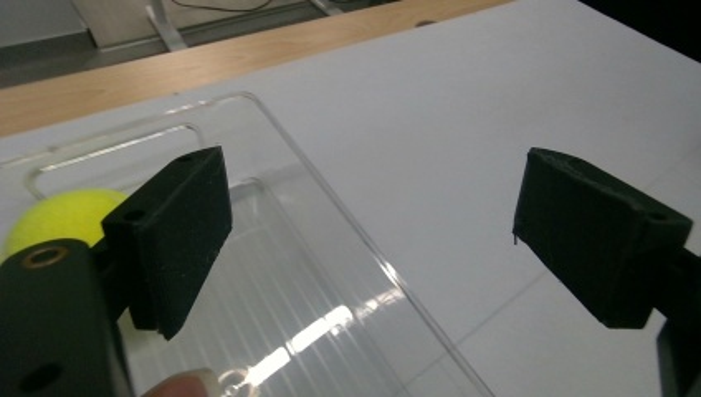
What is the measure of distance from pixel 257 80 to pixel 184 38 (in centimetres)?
148.1

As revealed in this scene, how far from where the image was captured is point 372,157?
294 millimetres

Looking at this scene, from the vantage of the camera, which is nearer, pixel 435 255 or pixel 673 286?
pixel 673 286

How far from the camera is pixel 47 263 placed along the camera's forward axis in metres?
0.061

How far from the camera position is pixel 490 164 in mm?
305

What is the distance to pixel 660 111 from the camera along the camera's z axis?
39.5 centimetres

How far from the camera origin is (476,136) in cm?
32.6

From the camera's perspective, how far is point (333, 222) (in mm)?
247

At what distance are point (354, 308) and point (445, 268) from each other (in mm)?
67

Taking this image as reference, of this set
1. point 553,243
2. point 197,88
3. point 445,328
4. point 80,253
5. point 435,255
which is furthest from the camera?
point 197,88

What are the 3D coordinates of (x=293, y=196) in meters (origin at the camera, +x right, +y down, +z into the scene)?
(-0.040, -0.001, 0.259)

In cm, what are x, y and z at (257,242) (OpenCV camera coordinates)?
(-5.9, 2.9, 23.3)

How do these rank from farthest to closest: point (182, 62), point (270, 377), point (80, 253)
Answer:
point (182, 62) > point (270, 377) > point (80, 253)

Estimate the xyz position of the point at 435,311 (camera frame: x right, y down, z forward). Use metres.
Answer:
(0.052, 0.068, 0.214)

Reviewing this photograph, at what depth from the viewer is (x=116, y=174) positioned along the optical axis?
0.839 feet

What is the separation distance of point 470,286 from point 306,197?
0.126 meters

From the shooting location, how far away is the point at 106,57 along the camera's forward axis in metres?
1.403

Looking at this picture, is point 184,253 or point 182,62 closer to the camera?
point 184,253

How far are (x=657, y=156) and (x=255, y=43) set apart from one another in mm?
439

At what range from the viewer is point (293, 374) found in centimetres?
18.3

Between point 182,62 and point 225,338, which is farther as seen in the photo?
point 182,62

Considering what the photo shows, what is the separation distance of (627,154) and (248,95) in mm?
349

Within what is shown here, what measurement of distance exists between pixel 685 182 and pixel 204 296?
41.4 cm
